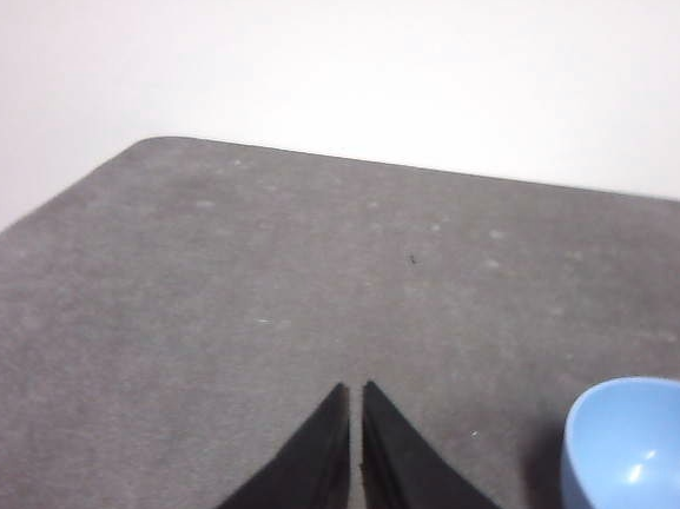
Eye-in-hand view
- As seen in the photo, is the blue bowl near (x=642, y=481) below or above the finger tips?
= below
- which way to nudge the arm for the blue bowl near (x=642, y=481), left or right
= right
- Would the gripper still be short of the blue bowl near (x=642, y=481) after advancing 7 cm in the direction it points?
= yep
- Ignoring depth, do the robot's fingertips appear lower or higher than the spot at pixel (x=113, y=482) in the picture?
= higher
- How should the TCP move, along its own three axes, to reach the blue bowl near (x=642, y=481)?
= right by 14.6 cm, down by 12.8 cm, forward by 11.6 cm
